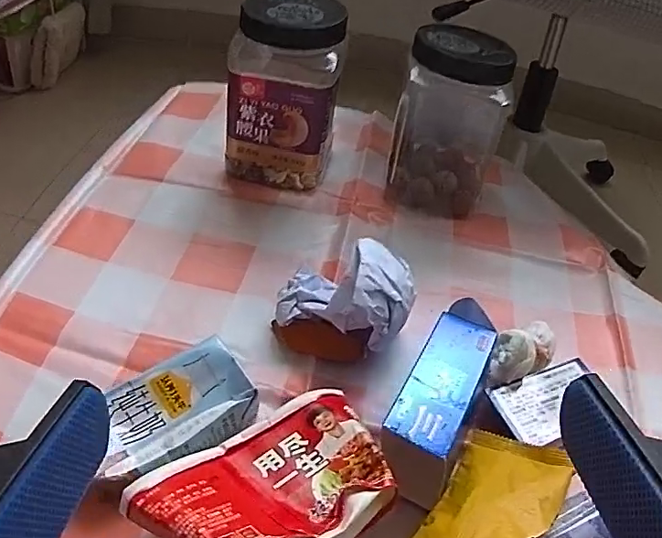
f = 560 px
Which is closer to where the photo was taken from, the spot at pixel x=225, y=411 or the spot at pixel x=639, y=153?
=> the spot at pixel x=225, y=411
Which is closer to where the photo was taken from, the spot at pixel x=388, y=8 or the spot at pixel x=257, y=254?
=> the spot at pixel x=257, y=254
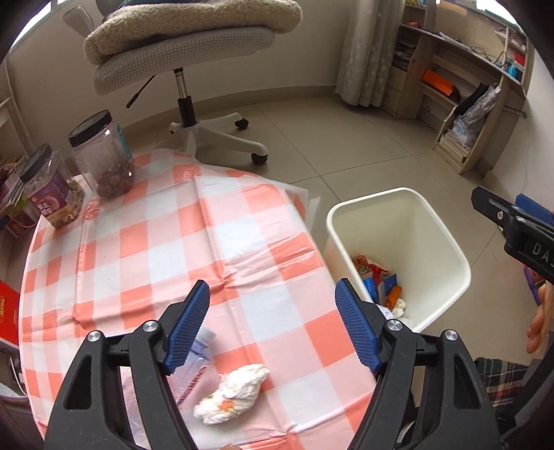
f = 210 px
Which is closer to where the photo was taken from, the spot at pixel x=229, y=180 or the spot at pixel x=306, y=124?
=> the spot at pixel x=229, y=180
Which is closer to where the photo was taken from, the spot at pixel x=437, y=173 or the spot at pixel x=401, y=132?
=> the spot at pixel x=437, y=173
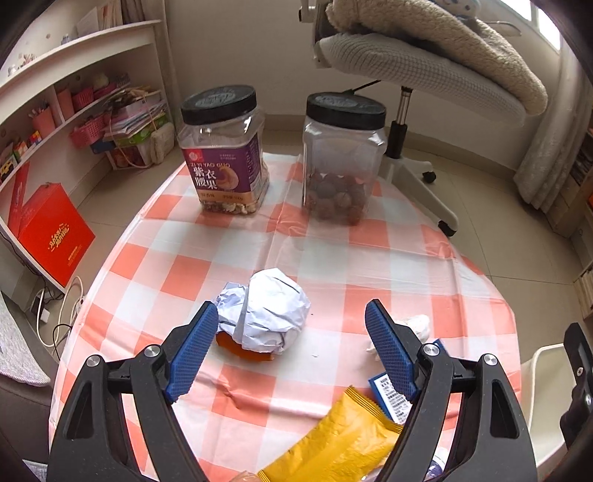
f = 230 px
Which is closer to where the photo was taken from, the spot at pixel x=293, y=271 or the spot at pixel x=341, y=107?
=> the spot at pixel x=341, y=107
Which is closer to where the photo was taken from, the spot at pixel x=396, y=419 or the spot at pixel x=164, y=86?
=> the spot at pixel x=396, y=419
